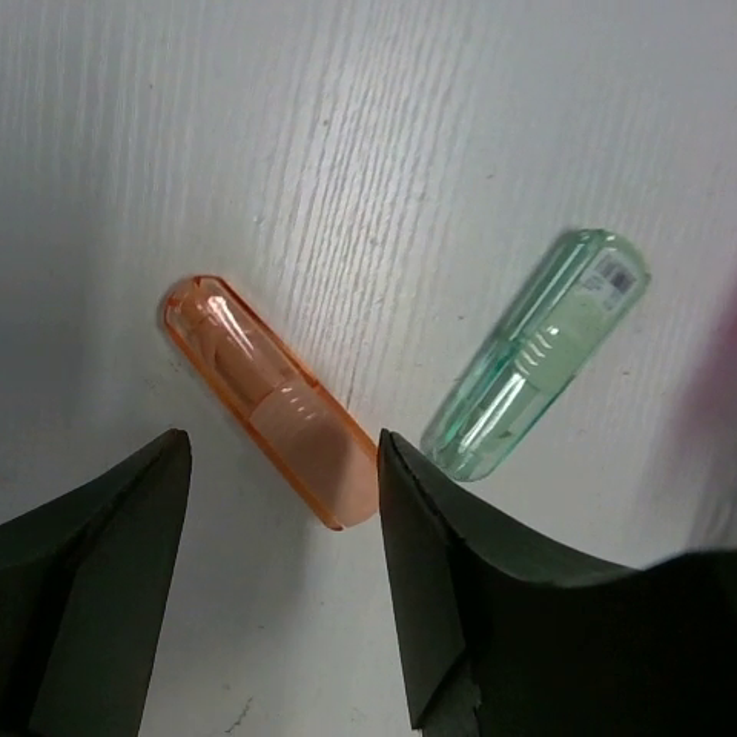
forward distance from fingertips along the approach axis to the translucent orange cap at [292, 415] = 1.5 centimetres
the green marker at [591, 277] forward distance from tips along the approach axis = 4.9 centimetres
the green marker at [591, 277] left-right relation to gripper = Right
